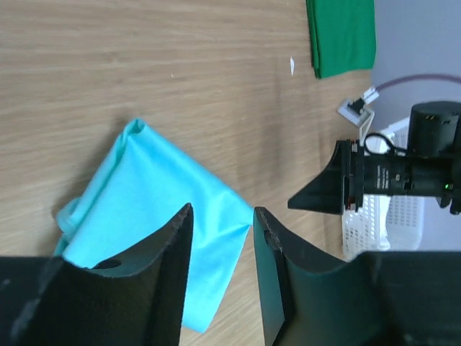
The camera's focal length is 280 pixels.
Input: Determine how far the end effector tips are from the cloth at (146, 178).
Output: 8 in.
